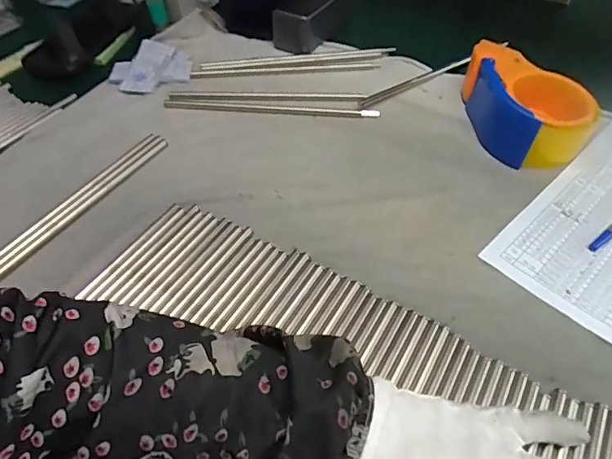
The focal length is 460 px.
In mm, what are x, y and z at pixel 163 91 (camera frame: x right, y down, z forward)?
(-164, -159, 531)

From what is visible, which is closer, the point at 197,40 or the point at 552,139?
the point at 552,139

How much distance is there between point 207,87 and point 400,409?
430 millimetres

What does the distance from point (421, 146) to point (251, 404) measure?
0.314m

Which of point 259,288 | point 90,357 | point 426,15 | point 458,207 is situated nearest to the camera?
point 90,357

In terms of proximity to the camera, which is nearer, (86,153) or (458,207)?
(458,207)

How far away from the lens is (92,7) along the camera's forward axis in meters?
0.671

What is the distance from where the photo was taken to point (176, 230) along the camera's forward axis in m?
0.396

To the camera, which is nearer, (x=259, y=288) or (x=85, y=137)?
(x=259, y=288)

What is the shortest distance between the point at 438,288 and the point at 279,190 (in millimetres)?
165

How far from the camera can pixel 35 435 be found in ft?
0.729

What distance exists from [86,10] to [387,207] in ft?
1.852

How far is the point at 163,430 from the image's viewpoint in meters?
0.226

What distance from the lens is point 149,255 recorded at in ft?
1.238

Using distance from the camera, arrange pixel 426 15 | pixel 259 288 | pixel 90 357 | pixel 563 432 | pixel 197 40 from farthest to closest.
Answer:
pixel 426 15
pixel 197 40
pixel 259 288
pixel 563 432
pixel 90 357

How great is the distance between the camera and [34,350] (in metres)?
0.219

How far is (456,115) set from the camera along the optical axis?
495 millimetres

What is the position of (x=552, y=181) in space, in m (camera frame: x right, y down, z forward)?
(0.228, -0.044, 0.427)

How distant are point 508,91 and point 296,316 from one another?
295mm

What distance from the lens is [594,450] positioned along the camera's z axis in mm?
269

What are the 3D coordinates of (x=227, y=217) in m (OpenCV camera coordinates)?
(-0.069, -0.010, 0.408)

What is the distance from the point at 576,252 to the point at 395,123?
0.213 meters

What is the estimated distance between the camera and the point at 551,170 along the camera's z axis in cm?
43.6
